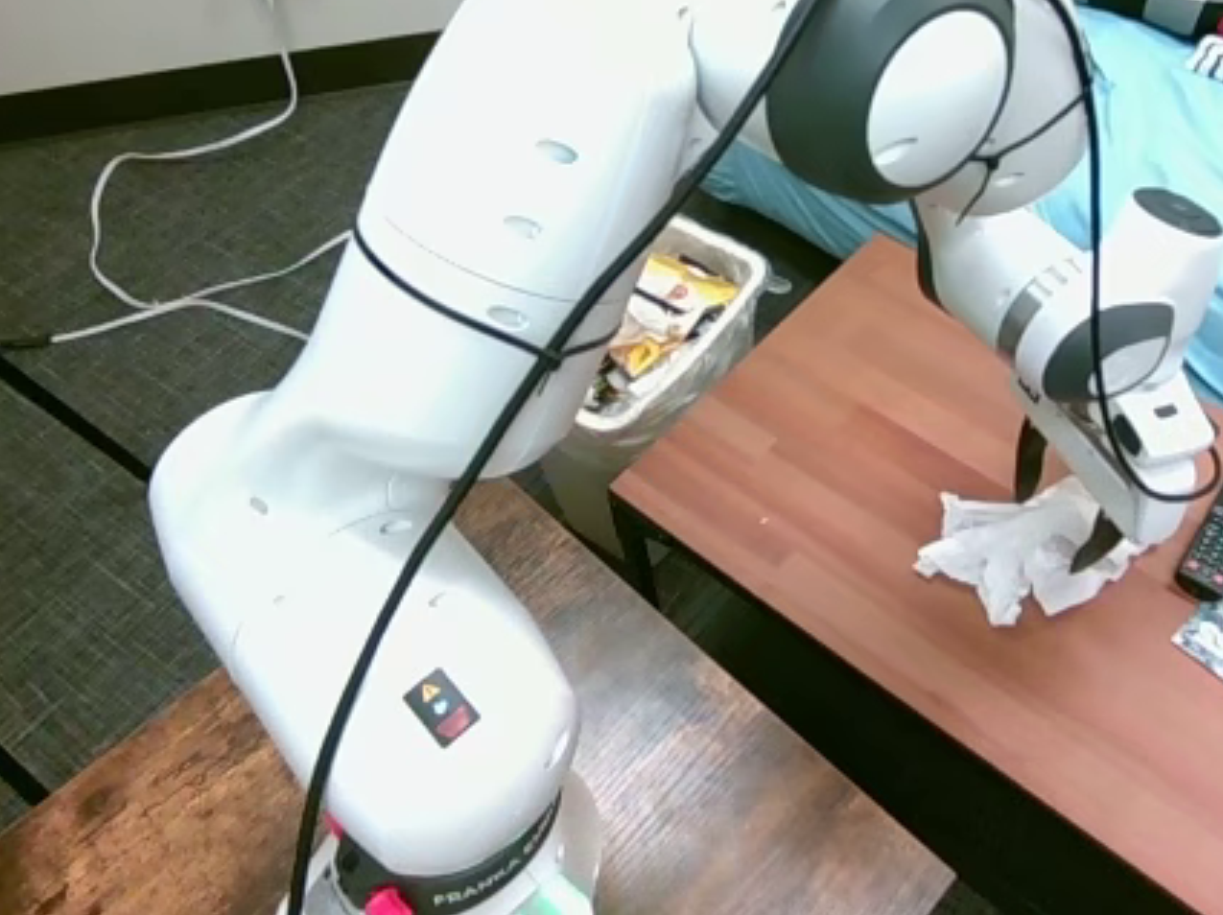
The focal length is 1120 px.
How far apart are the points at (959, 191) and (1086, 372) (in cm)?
21.2
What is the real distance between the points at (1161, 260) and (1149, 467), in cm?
16.6
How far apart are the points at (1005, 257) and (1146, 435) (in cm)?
17.4
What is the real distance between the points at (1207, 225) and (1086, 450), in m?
0.223
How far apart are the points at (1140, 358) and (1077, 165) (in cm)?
22.5
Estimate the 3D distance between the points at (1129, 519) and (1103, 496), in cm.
3.2
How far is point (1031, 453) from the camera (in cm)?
99.3
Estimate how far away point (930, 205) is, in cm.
74.6
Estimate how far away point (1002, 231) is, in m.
0.797
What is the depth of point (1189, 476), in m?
0.840
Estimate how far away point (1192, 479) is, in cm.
84.2
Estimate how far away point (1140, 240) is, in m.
0.765
